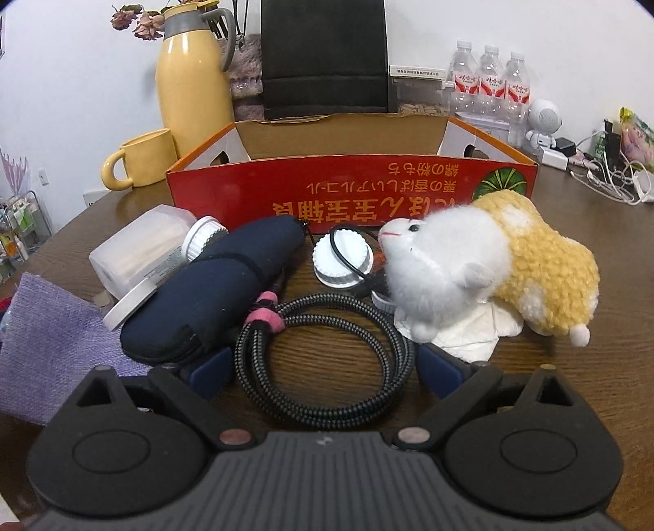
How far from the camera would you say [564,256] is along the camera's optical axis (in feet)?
0.410

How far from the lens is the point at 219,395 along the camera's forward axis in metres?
0.143

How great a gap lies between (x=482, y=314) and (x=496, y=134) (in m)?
0.484

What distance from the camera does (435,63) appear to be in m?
0.516

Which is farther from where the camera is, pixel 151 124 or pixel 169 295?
pixel 151 124

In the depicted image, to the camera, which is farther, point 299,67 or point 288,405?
point 299,67

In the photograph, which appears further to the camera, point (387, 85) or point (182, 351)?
point (387, 85)

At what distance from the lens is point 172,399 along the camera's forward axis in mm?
67

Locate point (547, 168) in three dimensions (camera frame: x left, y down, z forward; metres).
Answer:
(-0.415, -0.196, 0.439)

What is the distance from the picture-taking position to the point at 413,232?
146mm

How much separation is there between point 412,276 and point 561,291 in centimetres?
8.2

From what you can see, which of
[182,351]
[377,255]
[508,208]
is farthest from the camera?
[377,255]

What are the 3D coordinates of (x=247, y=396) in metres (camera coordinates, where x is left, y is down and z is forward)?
(0.040, 0.063, 0.144)

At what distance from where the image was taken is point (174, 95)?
412 mm

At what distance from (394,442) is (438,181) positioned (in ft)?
0.712

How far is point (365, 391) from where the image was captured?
0.473ft

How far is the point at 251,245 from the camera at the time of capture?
178 millimetres

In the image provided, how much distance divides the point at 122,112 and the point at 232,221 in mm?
896

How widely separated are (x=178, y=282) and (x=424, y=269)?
12.9 centimetres

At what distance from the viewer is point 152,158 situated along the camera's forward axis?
0.406 m

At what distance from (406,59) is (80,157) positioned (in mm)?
1208

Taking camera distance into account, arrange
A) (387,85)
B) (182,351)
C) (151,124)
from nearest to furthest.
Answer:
1. (182,351)
2. (387,85)
3. (151,124)

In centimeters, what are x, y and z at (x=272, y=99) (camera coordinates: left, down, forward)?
(11.2, -35.7, 55.0)
